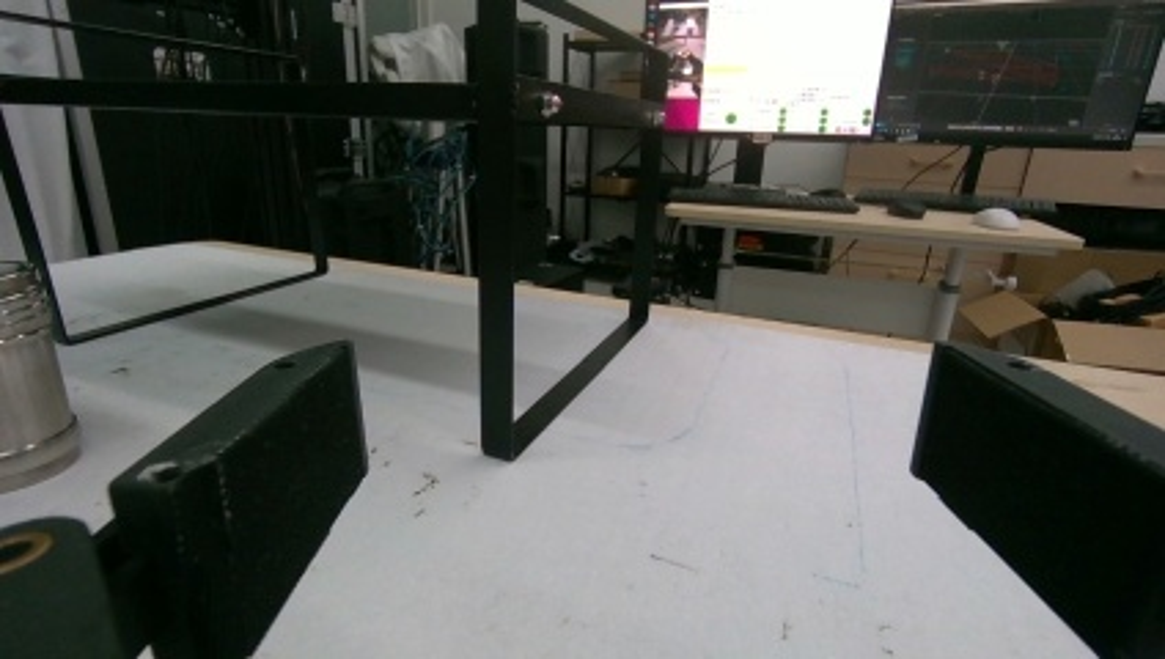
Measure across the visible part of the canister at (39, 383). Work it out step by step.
Physical span ≈ 7.6 cm
Opposite edges: (39, 278), (39, 476)
Apparent span = 476 - 278 = 198 px
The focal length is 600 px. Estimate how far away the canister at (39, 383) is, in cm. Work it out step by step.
Depth = focal length × physical span / apparent span = 600 × 7.6 / 198 = 23.0 cm
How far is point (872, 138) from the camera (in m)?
1.47
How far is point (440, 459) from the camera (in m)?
0.25
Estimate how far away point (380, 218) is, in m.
2.12
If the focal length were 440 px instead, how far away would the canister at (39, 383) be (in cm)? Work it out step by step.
Depth = focal length × physical span / apparent span = 440 × 7.6 / 198 = 16.9 cm
